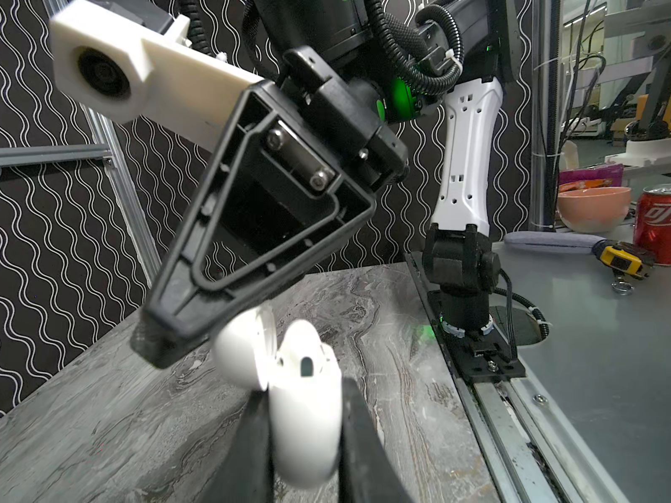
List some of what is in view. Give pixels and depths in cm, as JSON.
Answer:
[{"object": "white charging case", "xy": [302, 431], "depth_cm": 7.0}]

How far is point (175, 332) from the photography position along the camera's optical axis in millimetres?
72

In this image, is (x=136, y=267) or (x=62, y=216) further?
(x=136, y=267)

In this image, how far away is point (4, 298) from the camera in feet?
1.558

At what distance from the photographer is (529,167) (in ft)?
2.125

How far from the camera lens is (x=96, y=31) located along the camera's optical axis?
9.2cm

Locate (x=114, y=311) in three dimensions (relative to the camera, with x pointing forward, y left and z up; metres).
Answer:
(0.690, 0.575, -0.146)

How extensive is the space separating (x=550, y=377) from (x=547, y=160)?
0.438m

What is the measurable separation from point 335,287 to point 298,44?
0.523 m

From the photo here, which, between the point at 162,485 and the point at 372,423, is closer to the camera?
the point at 372,423

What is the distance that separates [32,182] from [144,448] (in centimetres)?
57.4

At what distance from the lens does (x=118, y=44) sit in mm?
95

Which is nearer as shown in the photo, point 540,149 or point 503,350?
point 503,350

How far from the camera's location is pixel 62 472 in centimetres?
33.2

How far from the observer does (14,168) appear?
50.3 cm

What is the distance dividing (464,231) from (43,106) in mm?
892

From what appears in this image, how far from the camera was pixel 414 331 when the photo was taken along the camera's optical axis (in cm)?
47.4

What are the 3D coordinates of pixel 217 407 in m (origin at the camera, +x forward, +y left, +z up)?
(0.389, 0.166, -0.202)
